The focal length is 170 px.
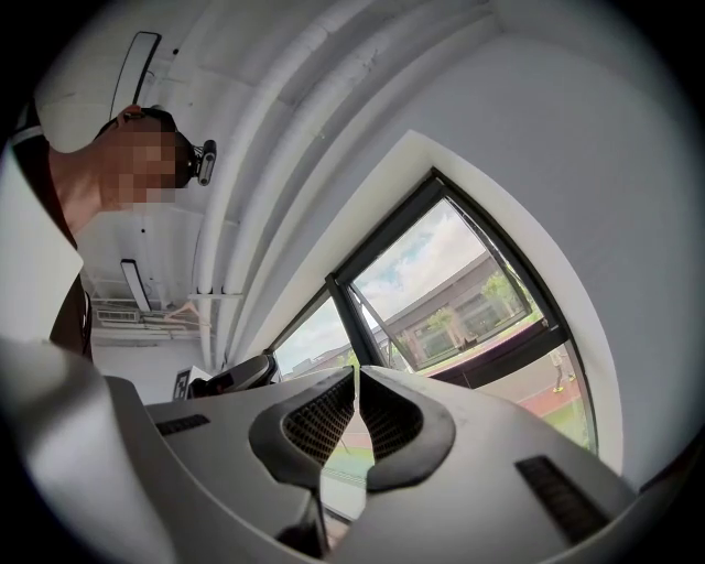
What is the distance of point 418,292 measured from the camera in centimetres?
93.3

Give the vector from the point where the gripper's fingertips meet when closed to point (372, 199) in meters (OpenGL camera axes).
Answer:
(0.091, 0.463, -0.636)

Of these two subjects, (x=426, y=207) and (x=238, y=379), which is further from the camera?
(x=426, y=207)

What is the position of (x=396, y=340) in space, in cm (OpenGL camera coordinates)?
(27.2, -37.3, -106.3)

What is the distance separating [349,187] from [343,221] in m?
0.167

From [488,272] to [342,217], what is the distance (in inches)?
31.50

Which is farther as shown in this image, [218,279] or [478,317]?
[218,279]

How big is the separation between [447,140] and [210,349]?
3.166 meters

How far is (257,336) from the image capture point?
1.525 metres

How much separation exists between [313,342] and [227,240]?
1.076 m

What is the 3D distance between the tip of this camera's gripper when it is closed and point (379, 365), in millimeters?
875

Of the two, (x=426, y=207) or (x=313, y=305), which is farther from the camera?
(x=313, y=305)

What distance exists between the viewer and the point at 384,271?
3.389 ft

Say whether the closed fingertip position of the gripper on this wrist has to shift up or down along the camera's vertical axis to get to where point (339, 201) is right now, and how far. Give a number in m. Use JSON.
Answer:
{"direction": "up", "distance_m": 0.452}

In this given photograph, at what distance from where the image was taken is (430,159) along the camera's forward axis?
622mm

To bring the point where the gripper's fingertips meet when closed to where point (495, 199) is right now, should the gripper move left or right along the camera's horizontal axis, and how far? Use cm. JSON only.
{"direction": "right", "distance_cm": 43.9}

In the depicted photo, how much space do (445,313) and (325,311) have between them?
887 millimetres

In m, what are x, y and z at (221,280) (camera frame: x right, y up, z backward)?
(-1.033, 0.038, -1.086)

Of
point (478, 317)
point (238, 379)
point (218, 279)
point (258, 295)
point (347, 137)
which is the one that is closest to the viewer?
point (238, 379)

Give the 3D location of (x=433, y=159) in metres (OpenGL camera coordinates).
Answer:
(0.343, 0.554, -0.587)

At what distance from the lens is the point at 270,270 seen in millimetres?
1194

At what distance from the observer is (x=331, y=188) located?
799mm

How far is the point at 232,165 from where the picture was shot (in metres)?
0.522

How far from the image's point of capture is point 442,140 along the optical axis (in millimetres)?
408

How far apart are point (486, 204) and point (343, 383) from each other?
71.7cm

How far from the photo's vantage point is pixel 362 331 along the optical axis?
0.967 metres

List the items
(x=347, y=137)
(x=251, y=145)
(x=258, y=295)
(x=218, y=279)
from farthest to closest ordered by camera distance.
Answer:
(x=258, y=295) → (x=218, y=279) → (x=347, y=137) → (x=251, y=145)
